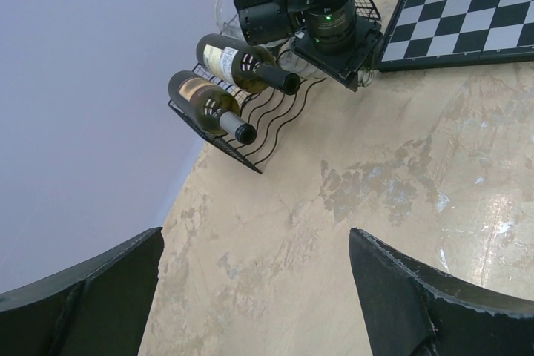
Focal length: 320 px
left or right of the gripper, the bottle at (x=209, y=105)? left
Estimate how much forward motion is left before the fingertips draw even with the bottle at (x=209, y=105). 338 mm
